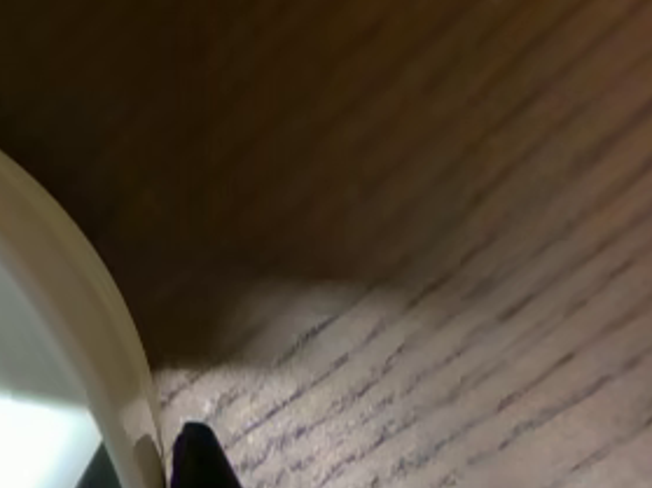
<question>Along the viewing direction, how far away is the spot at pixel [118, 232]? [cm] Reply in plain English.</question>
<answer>Around 10.3 centimetres.</answer>
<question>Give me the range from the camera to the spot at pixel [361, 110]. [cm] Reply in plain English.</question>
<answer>Depth: 10.2 centimetres.</answer>
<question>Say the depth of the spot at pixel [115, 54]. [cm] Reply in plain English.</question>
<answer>It's roughly 9.6 centimetres from the lens.</answer>
